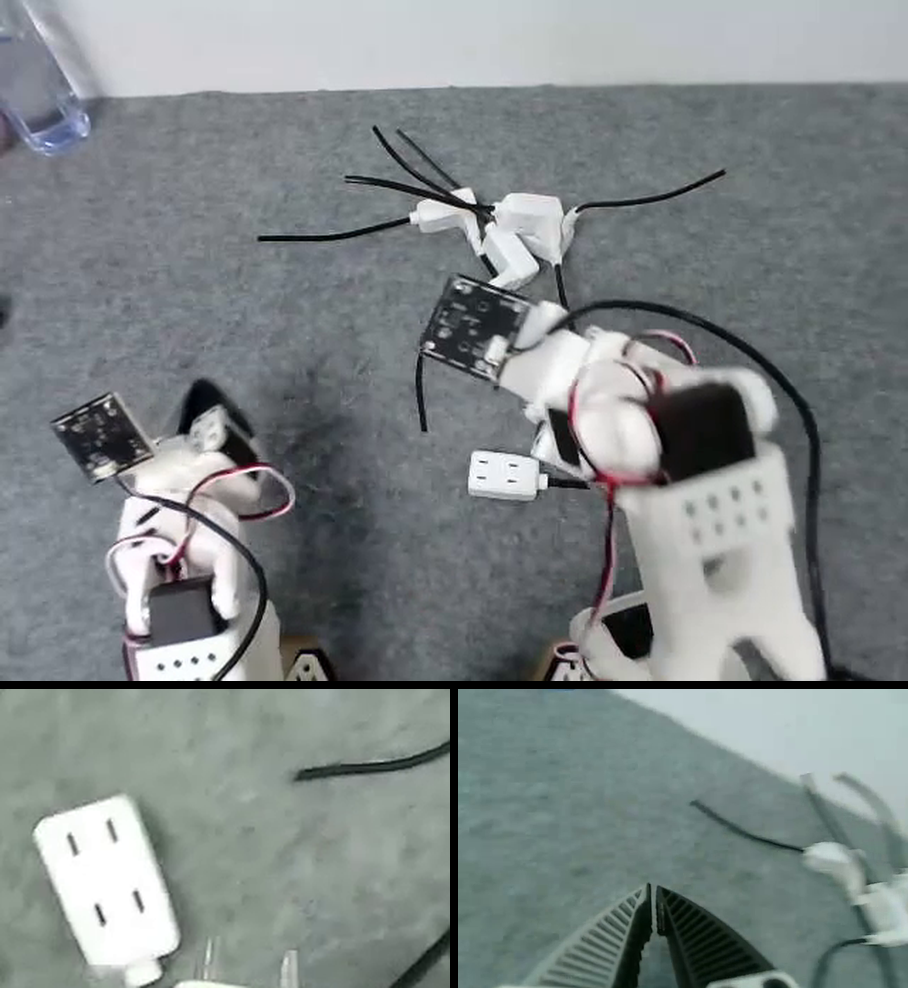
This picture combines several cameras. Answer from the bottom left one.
The real width of the white outlet block seen at (106, 885) is roughly 31 mm.
The length of the white outlet block seen at (106, 885) is about 57 mm.
Measured from the camera, the white outlet block seen at (106, 885) is 243 mm away.
